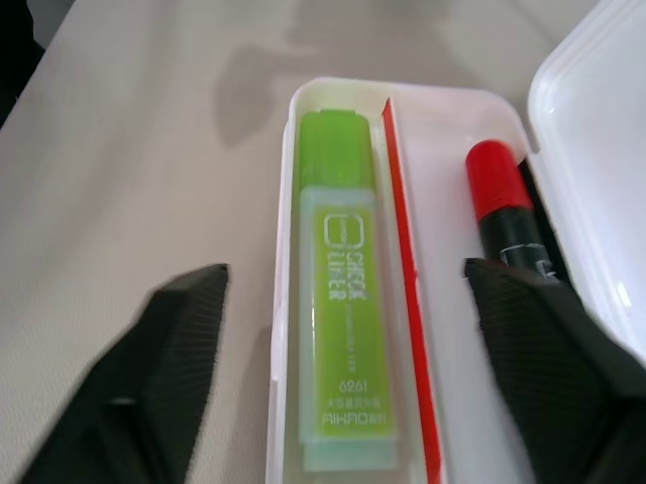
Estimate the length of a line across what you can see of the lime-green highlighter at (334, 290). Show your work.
Physical size: about 2.1 cm
Edges: (300, 292), (380, 289)
Size in the image = sqrt((380 - 300)^2 + (292 - 289)^2) = 80 px
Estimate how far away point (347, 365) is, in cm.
9.6
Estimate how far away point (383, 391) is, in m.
0.094
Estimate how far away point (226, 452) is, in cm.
9.9
